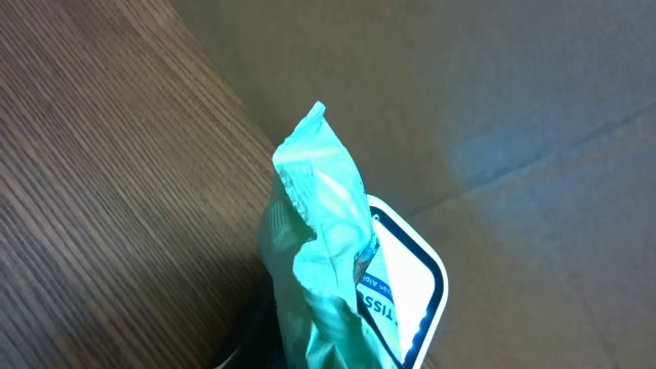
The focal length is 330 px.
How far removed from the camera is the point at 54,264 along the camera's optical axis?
0.527ft

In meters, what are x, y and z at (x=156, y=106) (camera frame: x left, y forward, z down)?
(0.117, 0.230, -0.053)

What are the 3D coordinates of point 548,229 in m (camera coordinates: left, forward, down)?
(-0.128, 0.189, 0.026)

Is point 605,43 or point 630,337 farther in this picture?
point 630,337

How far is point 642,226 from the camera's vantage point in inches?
6.42

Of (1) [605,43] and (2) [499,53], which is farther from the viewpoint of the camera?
(2) [499,53]

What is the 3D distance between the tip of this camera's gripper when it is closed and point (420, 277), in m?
0.107

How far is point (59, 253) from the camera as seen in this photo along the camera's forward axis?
16.3cm

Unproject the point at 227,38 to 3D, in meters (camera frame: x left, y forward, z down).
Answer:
(0.083, 0.278, -0.122)

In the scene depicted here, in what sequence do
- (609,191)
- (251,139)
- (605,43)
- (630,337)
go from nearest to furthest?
(605,43)
(609,191)
(630,337)
(251,139)

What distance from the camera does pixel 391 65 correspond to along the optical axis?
205mm

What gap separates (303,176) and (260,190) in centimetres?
17.1

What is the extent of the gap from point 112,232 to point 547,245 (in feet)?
0.813

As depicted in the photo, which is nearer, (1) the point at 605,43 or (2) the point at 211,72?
(1) the point at 605,43

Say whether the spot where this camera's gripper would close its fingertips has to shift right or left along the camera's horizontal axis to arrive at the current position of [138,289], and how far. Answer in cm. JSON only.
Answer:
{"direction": "left", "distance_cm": 10.0}

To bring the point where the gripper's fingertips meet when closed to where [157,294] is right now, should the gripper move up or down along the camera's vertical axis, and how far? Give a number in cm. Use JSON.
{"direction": "down", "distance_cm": 2.6}

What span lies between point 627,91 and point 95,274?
0.267 meters

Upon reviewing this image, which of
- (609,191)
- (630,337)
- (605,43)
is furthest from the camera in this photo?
(630,337)

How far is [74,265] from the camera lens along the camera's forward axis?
16.5 cm

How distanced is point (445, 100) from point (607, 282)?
13.5cm

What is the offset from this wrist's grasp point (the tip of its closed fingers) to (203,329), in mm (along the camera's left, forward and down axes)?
(69, 92, 48)

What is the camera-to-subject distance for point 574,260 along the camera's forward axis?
0.617ft

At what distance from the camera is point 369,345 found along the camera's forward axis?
0.220 ft

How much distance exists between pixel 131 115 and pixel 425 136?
0.628ft

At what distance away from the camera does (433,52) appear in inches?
7.39

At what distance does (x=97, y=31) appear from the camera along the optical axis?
228mm

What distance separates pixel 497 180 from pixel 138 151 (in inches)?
8.68
